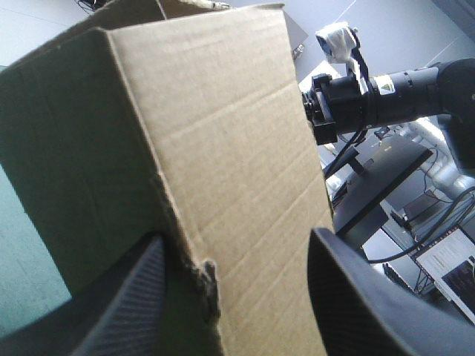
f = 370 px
The lateral and vertical move bringing the gripper in line with the box @ [164, 126] is 2.3 cm left and 4.2 cm up.
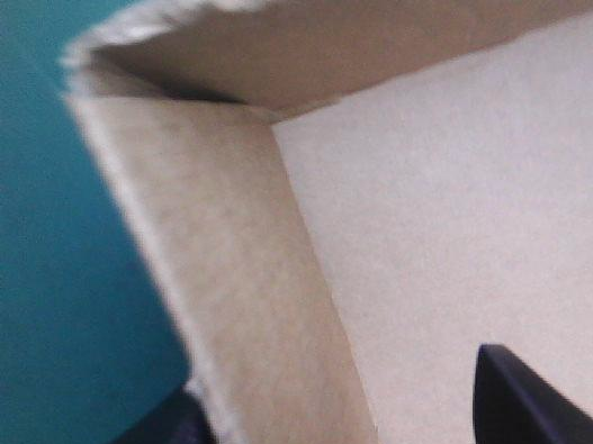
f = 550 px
The lateral and vertical move bringing the gripper in line with the box @ [368, 188] is 0.3 cm right and 2.4 cm up.
